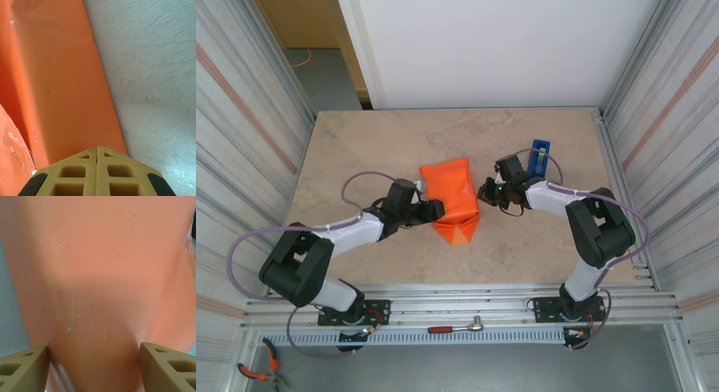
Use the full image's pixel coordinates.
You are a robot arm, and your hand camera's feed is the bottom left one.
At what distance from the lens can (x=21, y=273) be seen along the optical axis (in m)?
0.093

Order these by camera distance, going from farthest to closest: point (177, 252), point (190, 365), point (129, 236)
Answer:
point (177, 252)
point (129, 236)
point (190, 365)

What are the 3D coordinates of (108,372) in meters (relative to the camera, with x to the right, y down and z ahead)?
(0.006, 0.041, 0.084)

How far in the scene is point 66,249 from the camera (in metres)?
0.077

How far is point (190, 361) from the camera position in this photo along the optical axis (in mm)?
71

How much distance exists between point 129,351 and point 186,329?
7.0 centimetres

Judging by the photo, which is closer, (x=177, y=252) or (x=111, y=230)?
(x=111, y=230)

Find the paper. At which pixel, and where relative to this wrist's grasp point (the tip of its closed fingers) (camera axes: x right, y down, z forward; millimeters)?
[97, 277], offset (3, -42, -11)

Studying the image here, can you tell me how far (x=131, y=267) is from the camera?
96 millimetres

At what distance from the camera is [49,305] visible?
76 millimetres

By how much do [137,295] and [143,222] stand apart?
4.8 centimetres

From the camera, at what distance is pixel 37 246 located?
0.074 meters

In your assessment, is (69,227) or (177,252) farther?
(177,252)

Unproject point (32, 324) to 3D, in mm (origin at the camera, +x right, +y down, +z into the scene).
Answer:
(-43, 20, 103)

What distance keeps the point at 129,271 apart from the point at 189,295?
0.076 meters

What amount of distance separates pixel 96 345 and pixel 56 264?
4.4 cm

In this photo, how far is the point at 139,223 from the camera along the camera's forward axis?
0.102m

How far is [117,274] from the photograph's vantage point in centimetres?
9.0
